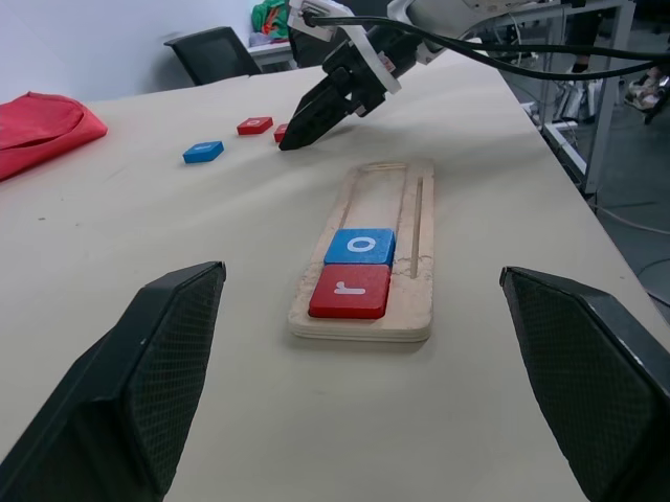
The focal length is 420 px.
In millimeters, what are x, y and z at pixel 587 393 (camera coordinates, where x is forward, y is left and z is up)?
(68, -42, -24)

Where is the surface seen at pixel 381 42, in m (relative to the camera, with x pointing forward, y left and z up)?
(0.303, -0.035, 0.156)

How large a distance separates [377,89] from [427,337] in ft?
0.764

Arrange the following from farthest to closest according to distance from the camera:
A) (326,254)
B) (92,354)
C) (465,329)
(326,254)
(465,329)
(92,354)

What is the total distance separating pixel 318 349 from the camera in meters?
0.157

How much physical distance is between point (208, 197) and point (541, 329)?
0.254m

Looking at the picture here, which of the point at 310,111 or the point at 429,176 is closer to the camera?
the point at 429,176

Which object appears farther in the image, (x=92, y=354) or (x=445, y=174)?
(x=445, y=174)

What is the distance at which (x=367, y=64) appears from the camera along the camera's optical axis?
307mm

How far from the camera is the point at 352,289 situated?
16.5 cm

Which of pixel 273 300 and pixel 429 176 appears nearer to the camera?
pixel 273 300

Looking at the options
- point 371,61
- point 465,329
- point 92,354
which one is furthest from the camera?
point 371,61

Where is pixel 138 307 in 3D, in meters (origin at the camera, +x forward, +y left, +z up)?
(0.070, 0.033, -0.009)

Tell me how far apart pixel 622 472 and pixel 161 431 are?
0.234 feet

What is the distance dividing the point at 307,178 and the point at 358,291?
14.6 centimetres

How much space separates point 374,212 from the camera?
227mm

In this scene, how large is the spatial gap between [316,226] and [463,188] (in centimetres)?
8.9

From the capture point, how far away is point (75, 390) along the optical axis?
0.056 meters

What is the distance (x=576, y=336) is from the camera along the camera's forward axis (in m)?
0.071

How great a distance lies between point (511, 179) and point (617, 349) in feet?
0.649

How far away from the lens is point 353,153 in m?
0.313

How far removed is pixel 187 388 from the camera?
0.248 ft

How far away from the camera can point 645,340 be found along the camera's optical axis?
2.48 inches
